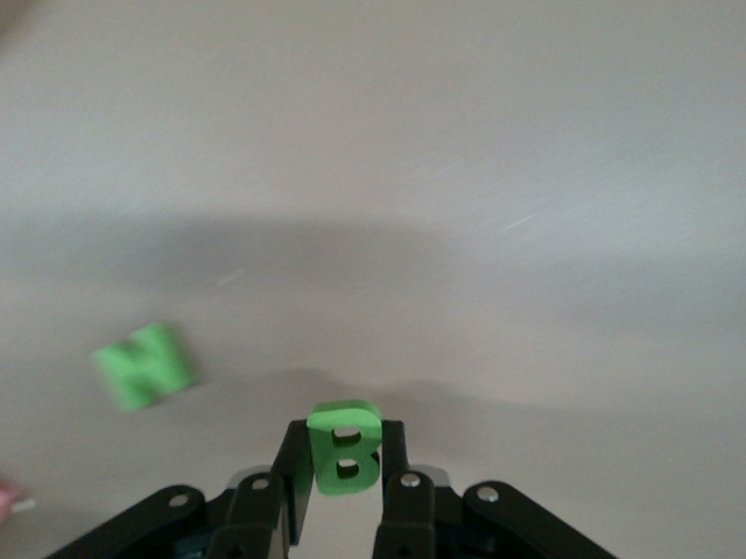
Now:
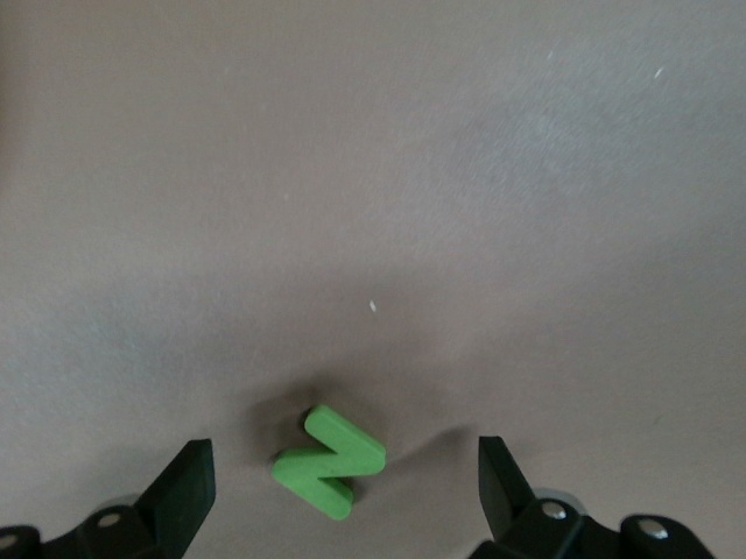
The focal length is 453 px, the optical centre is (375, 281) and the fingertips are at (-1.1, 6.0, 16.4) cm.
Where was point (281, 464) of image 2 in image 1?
[100, 351]
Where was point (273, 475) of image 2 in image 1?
[89, 357]
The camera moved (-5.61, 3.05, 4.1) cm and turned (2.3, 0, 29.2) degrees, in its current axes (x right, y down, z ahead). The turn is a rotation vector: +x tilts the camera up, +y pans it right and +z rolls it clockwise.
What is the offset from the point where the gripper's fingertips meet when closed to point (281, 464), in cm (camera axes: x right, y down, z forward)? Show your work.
Match in image 1: (100, 351)
Lens distortion: small
Without the rotation = (100, 351) rotated by (-2.3, 0, -29.2) degrees = (171, 496)
Parallax in x = 171 − 281 = -110 px
Pixels from centre = 171 − 375 = -204 px
Depth = (focal length × move right − pixels from centre × move ahead) ÷ parallax = (453 × (-5.61) − (-204) × 4.1) ÷ (-110) = (-2541.33 − (-836.4)) ÷ (-110) = -1704.93 ÷ (-110) = 15.5 cm
Right of the camera = (x − centre x) × depth ÷ focal length = (281 − 375) × 15.5 ÷ 453 = -3.2 cm
Down from the camera = (y − centre y) × depth ÷ focal length = (464 − 281) × 15.5 ÷ 453 = 6.3 cm
From the fingertips = (right, down, depth) − fingertips = (-3.2, 6.3, 15.5) − (-1.1, 6.0, 16.4) = (-2.1, 0.3, -0.9) cm
Would the fingertips close on that exact spot? maybe
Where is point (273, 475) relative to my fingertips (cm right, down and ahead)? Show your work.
Match in image 1: (89, 357)
Lens distortion: small
Without the rotation = (89, 357) rotated by (-2.3, 0, -29.2) degrees = (164, 507)
Parallax in x = 164 − 273 = -109 px
Pixels from centre = 164 − 375 = -211 px
Depth = (focal length × move right − pixels from centre × move ahead) ÷ parallax = (453 × (-5.61) − (-211) × 4.1) ÷ (-109) = (-2541.33 − (-865.1)) ÷ (-109) = -1676.23 ÷ (-109) = 15.4 cm
Right of the camera = (x − centre x) × depth ÷ focal length = (273 − 375) × 15.4 ÷ 453 = -3.5 cm
Down from the camera = (y − centre y) × depth ÷ focal length = (475 − 281) × 15.4 ÷ 453 = 6.6 cm
From the fingertips = (right, down, depth) − fingertips = (-3.5, 6.6, 15.4) − (-1.1, 6.0, 16.4) = (-2.4, 0.6, -1.0) cm
Would the fingertips close on that exact spot? maybe
